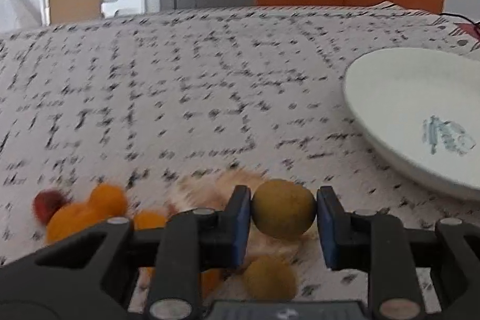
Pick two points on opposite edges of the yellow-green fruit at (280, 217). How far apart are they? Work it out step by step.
Real size ≈ 2.2 cm
Endpoints: (274, 239), (291, 182)
Apparent size = sqrt((291 - 274)^2 + (239 - 182)^2) = 59 px
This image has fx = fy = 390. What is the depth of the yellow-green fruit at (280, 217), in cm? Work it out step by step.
Distance = focal length * real size / apparent size = 390 * 2.2 / 59 = 14.5 cm
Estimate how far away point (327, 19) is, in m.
0.512
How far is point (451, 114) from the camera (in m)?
0.342
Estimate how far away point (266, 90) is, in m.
0.346
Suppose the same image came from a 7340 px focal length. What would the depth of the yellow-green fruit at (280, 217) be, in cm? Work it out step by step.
Distance = focal length * real size / apparent size = 7340 * 2.2 / 59 = 273.7 cm
